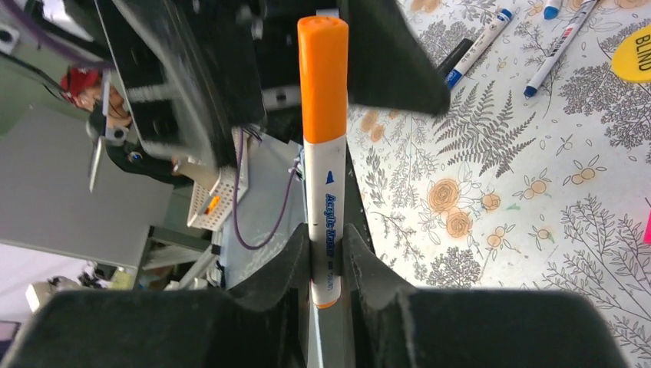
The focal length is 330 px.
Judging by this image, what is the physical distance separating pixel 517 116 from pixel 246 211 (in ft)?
2.158

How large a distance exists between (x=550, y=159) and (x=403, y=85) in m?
0.227

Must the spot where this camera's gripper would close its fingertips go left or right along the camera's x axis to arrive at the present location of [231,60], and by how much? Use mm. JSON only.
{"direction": "left", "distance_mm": 46}

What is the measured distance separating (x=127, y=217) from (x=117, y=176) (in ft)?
0.969

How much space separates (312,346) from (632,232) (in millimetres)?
373

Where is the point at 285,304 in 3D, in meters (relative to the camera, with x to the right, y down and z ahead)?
(-0.008, 0.022, 0.063)

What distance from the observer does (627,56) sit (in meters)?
0.266

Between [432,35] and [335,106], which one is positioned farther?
[432,35]

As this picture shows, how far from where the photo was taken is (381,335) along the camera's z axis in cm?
5.0

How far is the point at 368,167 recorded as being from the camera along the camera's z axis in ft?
1.635

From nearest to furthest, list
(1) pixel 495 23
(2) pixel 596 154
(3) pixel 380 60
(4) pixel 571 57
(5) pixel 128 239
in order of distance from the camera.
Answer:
(3) pixel 380 60
(2) pixel 596 154
(4) pixel 571 57
(1) pixel 495 23
(5) pixel 128 239

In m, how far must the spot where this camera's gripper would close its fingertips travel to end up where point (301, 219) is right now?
0.456

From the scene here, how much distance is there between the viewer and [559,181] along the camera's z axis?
10.95 inches

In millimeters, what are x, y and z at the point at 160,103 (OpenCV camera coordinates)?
(-72, -36, 141)

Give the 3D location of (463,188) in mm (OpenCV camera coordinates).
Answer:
(143, 0, 353)

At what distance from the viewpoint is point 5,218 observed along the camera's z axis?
176.1 centimetres

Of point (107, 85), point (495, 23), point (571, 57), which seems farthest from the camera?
point (107, 85)

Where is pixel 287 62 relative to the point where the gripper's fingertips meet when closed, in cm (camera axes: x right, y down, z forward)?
(-2.2, -8.6, 3.0)

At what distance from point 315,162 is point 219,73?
8.9 centimetres

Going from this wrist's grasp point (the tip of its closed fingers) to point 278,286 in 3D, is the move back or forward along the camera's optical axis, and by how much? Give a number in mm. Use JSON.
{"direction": "back", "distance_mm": 71}

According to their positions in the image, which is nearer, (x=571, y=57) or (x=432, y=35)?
(x=571, y=57)

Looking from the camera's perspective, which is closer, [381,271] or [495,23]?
[381,271]

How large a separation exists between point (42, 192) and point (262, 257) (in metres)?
1.977

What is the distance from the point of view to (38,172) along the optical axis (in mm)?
1940

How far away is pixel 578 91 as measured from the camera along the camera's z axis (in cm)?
29.1

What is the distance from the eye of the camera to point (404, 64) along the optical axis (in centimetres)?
13.0

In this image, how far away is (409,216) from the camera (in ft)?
1.307
